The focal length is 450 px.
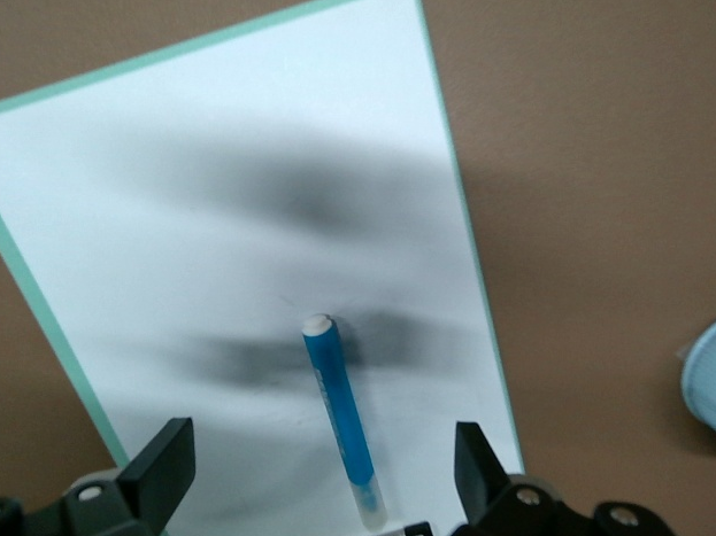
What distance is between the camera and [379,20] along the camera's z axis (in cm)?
19.3

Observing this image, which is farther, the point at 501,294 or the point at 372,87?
the point at 501,294

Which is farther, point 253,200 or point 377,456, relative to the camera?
point 377,456

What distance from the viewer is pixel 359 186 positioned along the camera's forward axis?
0.211 metres

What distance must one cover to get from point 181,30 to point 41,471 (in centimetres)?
24.7

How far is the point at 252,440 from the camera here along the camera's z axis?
9.66 inches

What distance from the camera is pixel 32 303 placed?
22.0 centimetres

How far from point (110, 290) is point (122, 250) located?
0.87 inches

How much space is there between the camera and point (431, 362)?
23.7cm

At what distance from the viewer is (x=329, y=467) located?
25.2 centimetres

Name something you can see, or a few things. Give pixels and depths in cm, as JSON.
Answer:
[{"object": "marker", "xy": [338, 419], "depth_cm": 23.0}]

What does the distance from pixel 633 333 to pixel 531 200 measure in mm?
97

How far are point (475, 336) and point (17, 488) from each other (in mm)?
271

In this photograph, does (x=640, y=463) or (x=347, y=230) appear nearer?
(x=347, y=230)

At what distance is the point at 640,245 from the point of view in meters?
0.226

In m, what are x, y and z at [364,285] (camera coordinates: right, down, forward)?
(0.003, 0.009, 0.224)

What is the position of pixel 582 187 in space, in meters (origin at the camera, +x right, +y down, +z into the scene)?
(0.110, -0.039, 0.217)

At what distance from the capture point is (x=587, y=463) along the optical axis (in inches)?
10.30
